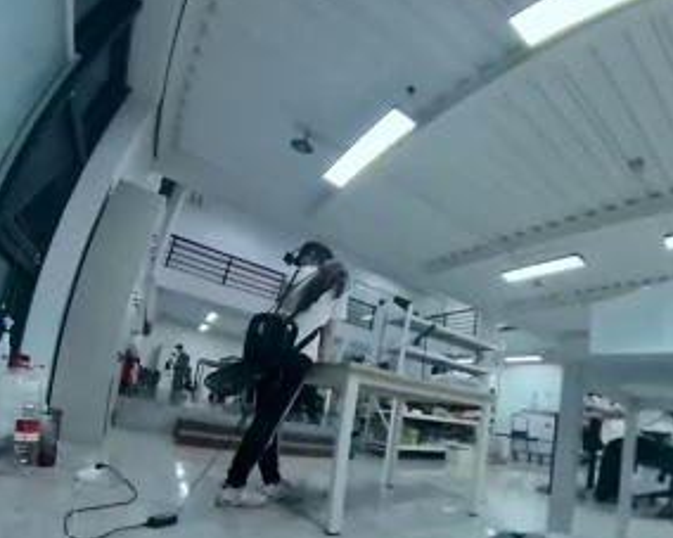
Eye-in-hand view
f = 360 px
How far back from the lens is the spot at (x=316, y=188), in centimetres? About 416 cm.
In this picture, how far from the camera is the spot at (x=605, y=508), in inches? Depth: 63 in.
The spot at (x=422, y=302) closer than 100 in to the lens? No
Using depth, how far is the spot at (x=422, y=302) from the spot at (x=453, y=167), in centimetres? Close to 265 cm.
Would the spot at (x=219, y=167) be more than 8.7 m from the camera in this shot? No
